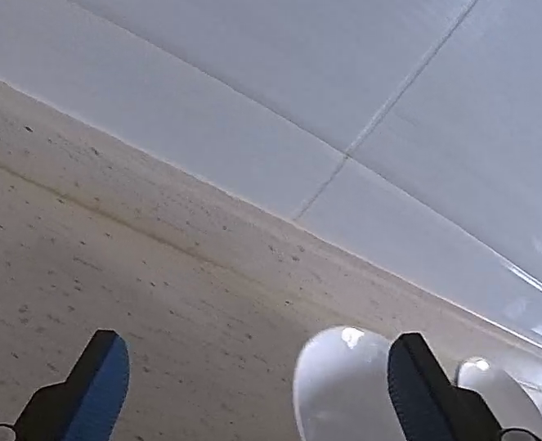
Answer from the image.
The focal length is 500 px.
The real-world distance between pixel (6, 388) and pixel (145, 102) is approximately 0.156 m.
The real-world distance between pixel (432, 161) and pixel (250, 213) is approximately 0.114 m.
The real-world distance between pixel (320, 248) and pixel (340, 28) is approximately 0.138 m.
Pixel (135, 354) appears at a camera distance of 0.200 m.
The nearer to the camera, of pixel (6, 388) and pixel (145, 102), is pixel (6, 388).
